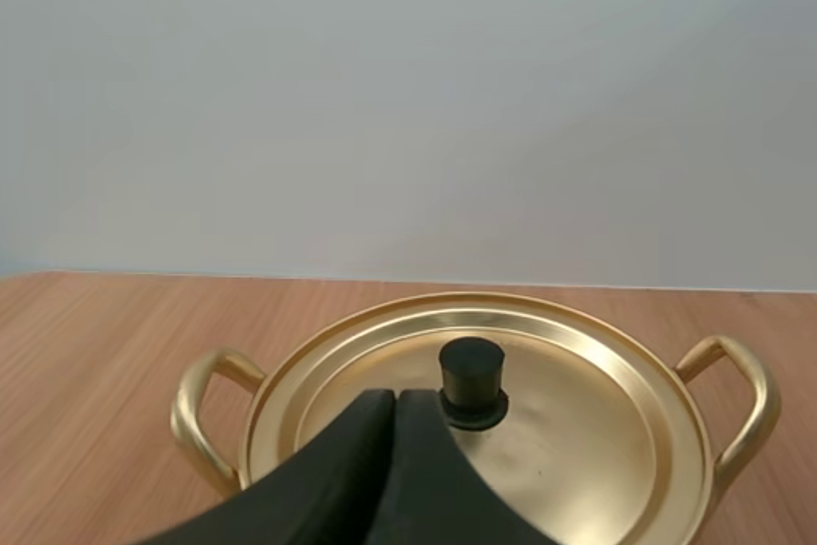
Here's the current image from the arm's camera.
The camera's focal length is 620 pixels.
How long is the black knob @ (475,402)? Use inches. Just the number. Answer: 1.3
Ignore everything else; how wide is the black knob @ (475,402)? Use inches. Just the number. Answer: 0.8
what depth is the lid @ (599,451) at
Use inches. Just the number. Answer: 8.5
